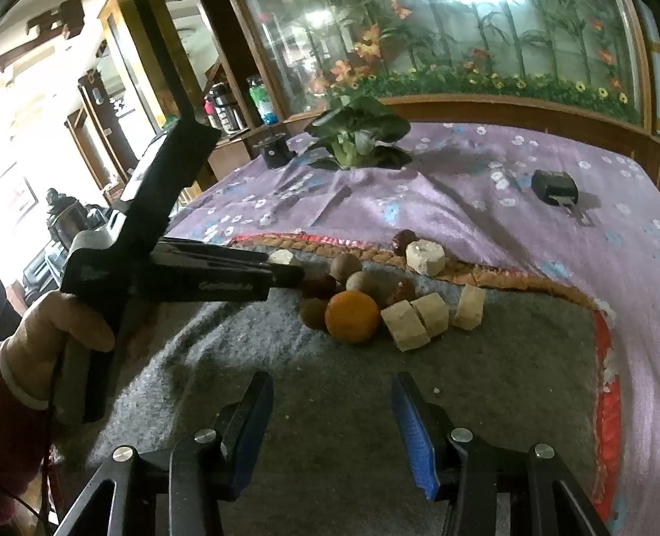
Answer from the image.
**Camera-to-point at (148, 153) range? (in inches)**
From the lens, the point at (148, 153) is about 5.6 inches away.

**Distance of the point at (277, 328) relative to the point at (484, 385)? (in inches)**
In the real scene, the point at (484, 385) and the point at (277, 328) are separated by 5.8 inches, point to point.

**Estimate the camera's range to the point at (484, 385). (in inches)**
The image puts the point at (484, 385) at a depth of 5.2 inches.

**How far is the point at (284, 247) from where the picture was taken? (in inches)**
The depth of the point at (284, 247) is 11.1 inches.

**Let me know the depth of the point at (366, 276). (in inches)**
Seen from the camera, the point at (366, 276) lies at a depth of 7.7 inches.

